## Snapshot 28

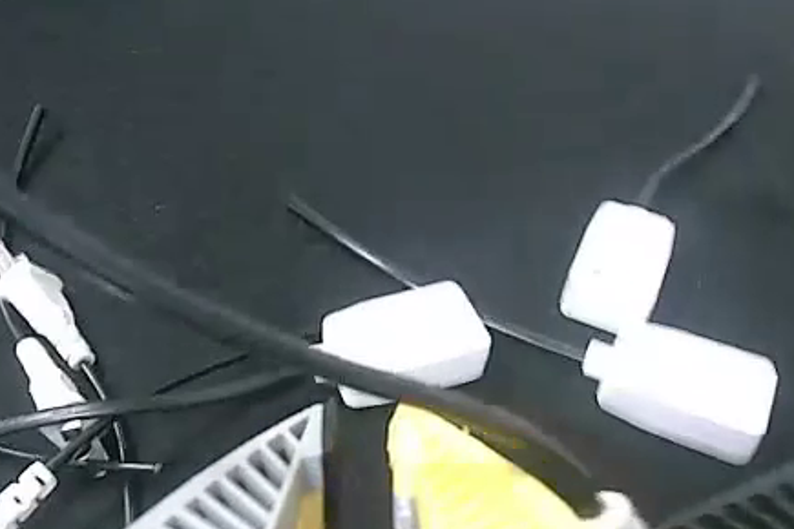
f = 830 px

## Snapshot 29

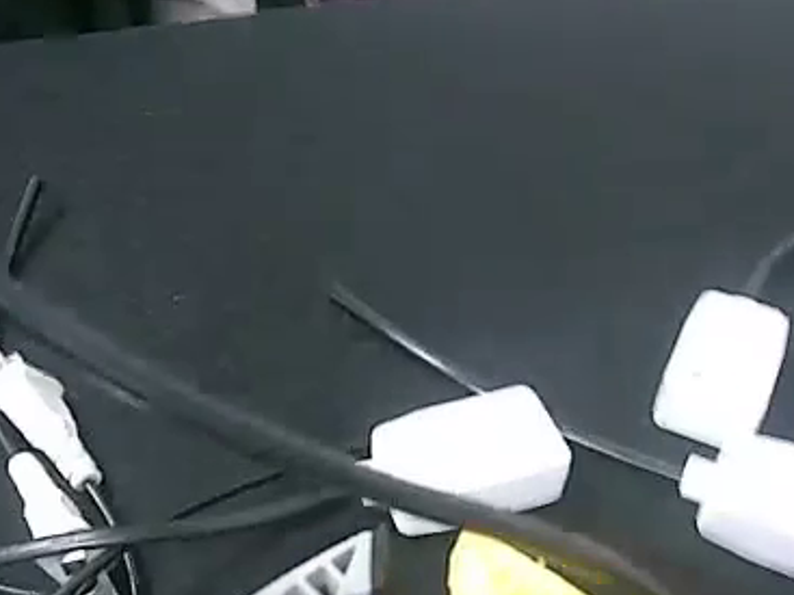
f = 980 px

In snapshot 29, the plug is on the left.
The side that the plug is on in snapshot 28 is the left.
